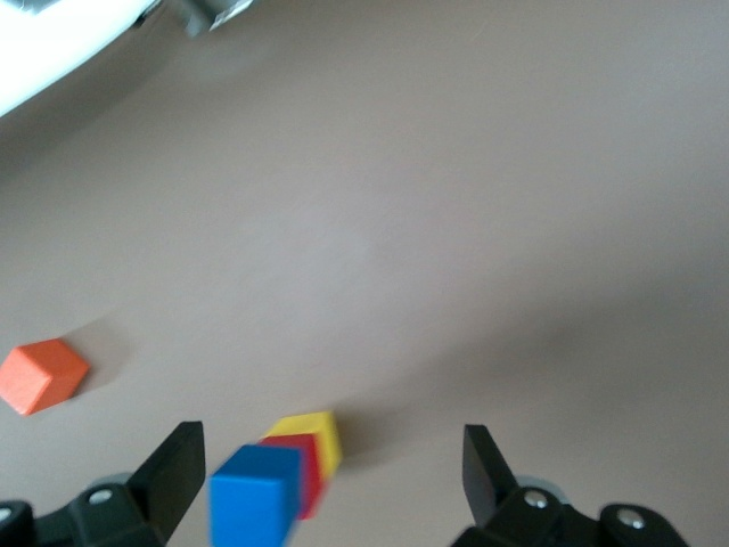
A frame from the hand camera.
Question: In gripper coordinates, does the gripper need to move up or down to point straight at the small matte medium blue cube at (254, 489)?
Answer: To aim directly at the small matte medium blue cube at (254, 489), the end effector must shift, in its own frame, down.

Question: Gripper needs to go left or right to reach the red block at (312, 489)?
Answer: Measured against the claw, the red block at (312, 489) lies left.

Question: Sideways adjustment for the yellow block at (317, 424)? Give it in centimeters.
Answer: To line the gripper up with the yellow block at (317, 424), it needs to move 3.2 cm to the left.

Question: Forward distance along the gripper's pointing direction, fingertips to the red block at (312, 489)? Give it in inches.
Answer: In the pointing direction, the distance still to close between the jaws and the red block at (312, 489) is 6.2 in.

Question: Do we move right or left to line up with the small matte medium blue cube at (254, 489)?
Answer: In this image, the small matte medium blue cube at (254, 489) sits on the gripper's left.

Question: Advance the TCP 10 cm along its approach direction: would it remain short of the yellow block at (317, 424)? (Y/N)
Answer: Y.

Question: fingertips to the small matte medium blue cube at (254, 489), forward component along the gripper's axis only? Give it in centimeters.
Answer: To be level with the small matte medium blue cube at (254, 489), the gripper must still advance 10.1 cm.

